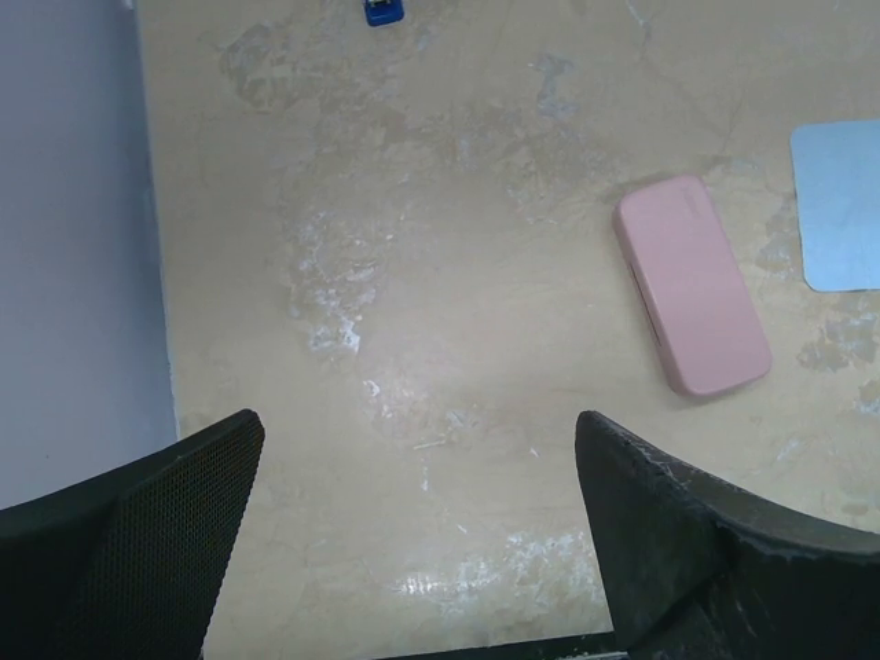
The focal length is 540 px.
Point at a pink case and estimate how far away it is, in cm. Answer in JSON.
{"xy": [712, 347], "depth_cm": 39.0}
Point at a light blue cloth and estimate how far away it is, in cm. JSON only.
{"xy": [835, 157], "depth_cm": 42.2}
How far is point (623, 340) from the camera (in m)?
0.423
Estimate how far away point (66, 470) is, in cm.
35.5
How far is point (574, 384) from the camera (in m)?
0.423
